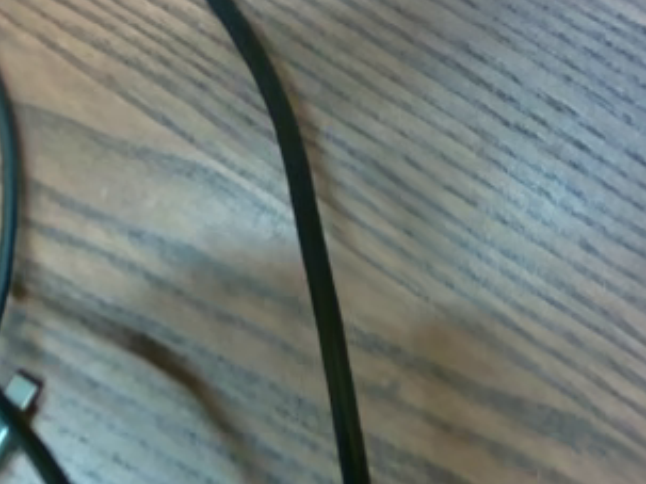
Prompt: Estimate the distance between the camera and pixel (35, 327). [inches]
Response: 6.7

Prompt: For the log: distance between pixel (615, 412) and pixel (35, 327) in inches?
Response: 5.5

Prompt: Distance from pixel (425, 410) to pixel (158, 15) in inches?
Response: 4.5

Prompt: How far away does pixel (512, 171) sit from the point where this was shot in inches?
Response: 6.4

